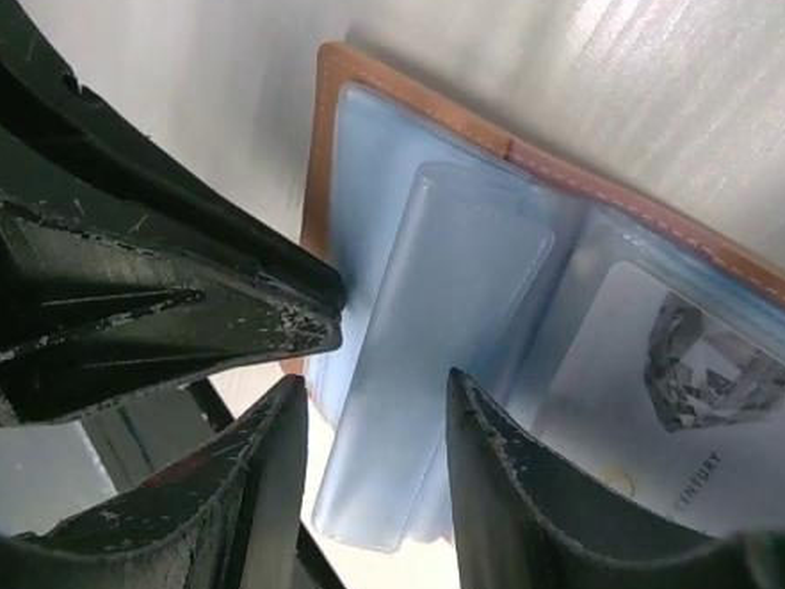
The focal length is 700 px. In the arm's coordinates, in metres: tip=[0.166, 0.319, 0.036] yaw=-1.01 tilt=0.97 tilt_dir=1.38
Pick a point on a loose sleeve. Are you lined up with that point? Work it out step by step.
Loose sleeve: at (449, 324)
Going straight down, the gripper lands at: (403, 379)
Offset right in the image ≈ 0.010 m
Offset up in the image ≈ 0.015 m
Image right, in the arm's axes = (cos(yaw), sin(yaw)) = (cos(-1.01), sin(-1.01)) = (0.532, -0.847)
Image up, in the arm's axes = (-sin(yaw), cos(yaw)) = (0.847, 0.532)
Move = offset right * image right + offset up * image up = 0.010 * (0.532, -0.847) + 0.015 * (0.847, 0.532) = (0.018, 0.000) m
Target = tip + move = (0.166, 0.319) + (0.018, 0.000) = (0.184, 0.319) m
Length of the move = sqrt(0.018^2 + 0.000^2) = 0.018 m
Lined up (within 0.02 m)? 0.018 < 0.02, so yes
